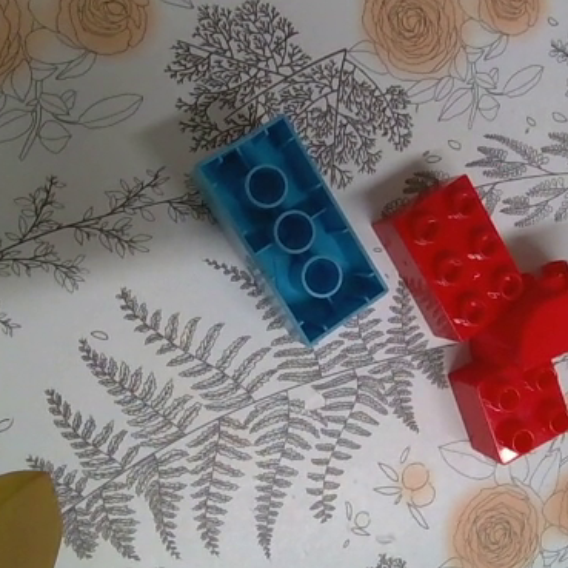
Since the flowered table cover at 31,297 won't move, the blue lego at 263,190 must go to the left in the image to meet it.
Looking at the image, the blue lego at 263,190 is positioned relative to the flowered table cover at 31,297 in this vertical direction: up.
